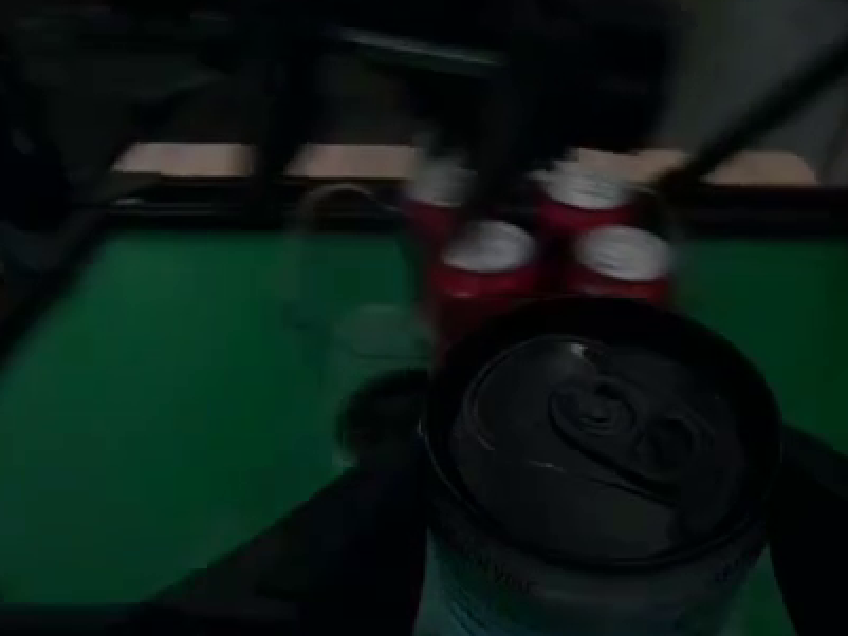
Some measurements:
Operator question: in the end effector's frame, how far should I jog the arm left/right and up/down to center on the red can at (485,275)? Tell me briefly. Move 2.9 centimeters to the left and 4.0 centimeters down.
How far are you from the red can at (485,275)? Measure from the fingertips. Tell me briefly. 28.9 centimeters away.
